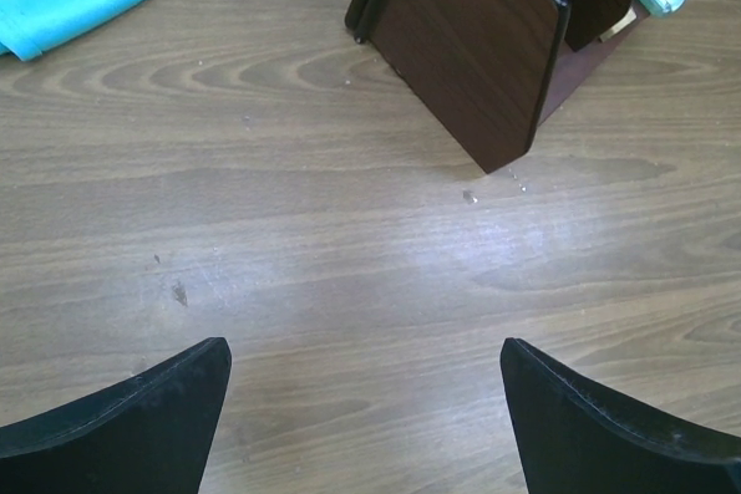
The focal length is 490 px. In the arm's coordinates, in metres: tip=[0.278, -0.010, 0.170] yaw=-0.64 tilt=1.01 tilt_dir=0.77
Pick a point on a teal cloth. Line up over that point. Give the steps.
Teal cloth: pixel (28, 18)
Spot straight below the gripper: (313, 347)
Offset right in the image: about -0.156 m
Offset up in the image: about 0.174 m
Image right, in the arm's axes = (cos(yaw), sin(yaw)) = (cos(-0.64), sin(-0.64)) = (0.802, -0.597)
Image up, in the arm's axes = (-sin(yaw), cos(yaw)) = (0.597, 0.802)
Move = offset right * image right + offset up * image up = -0.156 * (0.802, -0.597) + 0.174 * (0.597, 0.802) = (-0.021, 0.233) m
Target = tip + move = (0.278, -0.010) + (-0.021, 0.233) = (0.257, 0.223) m
Distance to move = sqrt((-0.021)^2 + 0.233^2) = 0.234 m
Lined up to begin with (within 0.02 m)? 0.234 >= 0.02, so no
